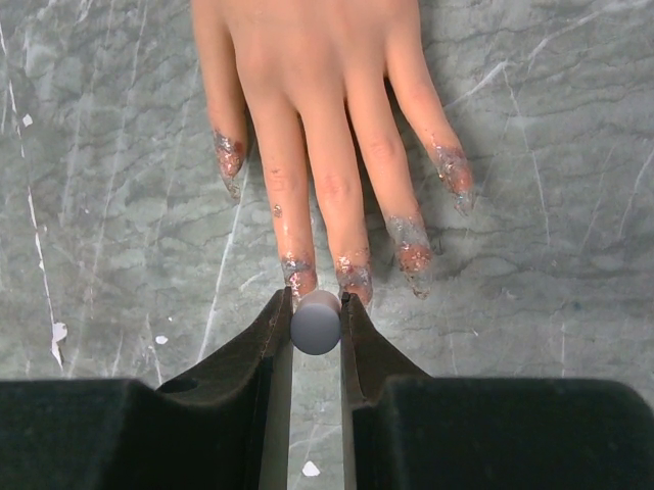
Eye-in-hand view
<question>Tell me how far into the scene the point at (410, 70) sits, measured from the camera. Answer in cm. Format: JSON</question>
<answer>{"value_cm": 15.5}</answer>
<question>Report the point-to-point distance between the point at (410, 70) and the point at (581, 224). Answer in cm. Format: JSON</question>
<answer>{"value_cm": 8.4}</answer>
<question>Is the point at (489, 239) nearer than 10 cm to the camera or not? Format: JSON</question>
<answer>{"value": false}</answer>
<question>Compared with the point at (324, 330), is the point at (412, 253) farther from the camera? Format: JSON</question>
<answer>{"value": true}</answer>
<question>Is the point at (635, 46) nearer to the camera than the point at (185, 346), or the other way round? Format: JSON</question>
<answer>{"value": "point at (635, 46)"}</answer>
<question>If I'm looking through this camera, how far away is the point at (581, 224) in cm? Format: JSON</question>
<answer>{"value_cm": 16.0}</answer>
